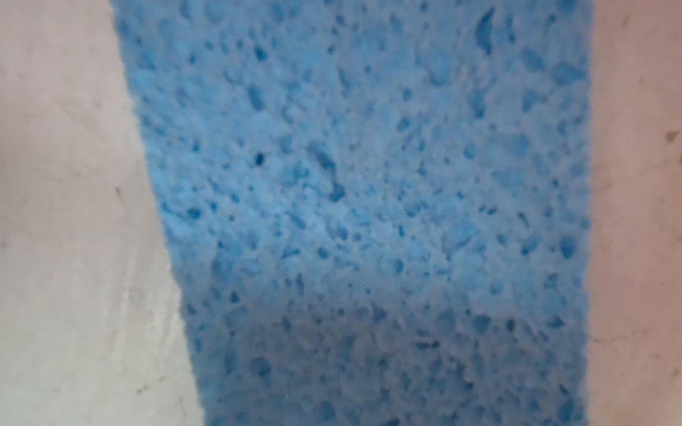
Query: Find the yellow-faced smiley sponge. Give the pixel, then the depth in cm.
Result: Not in the image
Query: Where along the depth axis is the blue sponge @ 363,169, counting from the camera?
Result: Approx. 6.9 cm
